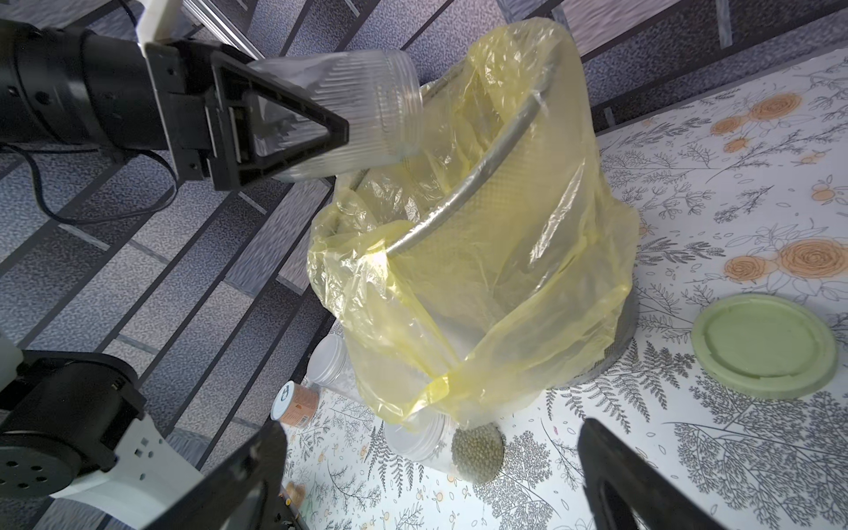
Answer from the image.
Input: Euclidean distance, fingertips → the pale green lid? (Unit: cm)
Output: 30.7
Input: how far is the jar at (331,374) away from the gripper tips
(Unit: cm)
Output: 27.3
